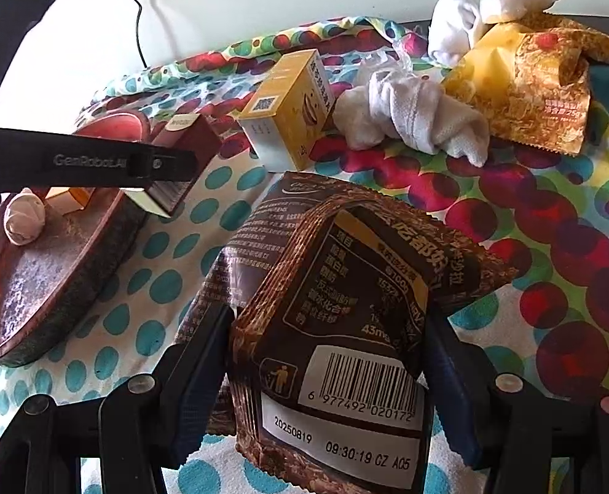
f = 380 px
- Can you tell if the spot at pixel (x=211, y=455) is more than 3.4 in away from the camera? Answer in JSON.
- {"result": true}
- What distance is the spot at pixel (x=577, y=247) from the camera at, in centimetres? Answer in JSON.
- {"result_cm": 15.1}
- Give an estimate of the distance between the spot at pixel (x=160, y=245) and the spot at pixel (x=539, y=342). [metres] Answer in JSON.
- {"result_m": 0.252}
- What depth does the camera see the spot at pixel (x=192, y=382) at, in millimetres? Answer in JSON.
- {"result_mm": 83}
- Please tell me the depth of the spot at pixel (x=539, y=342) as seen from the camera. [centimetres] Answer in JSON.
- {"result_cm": 13.6}
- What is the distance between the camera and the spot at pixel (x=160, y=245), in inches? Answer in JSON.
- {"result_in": 10.7}
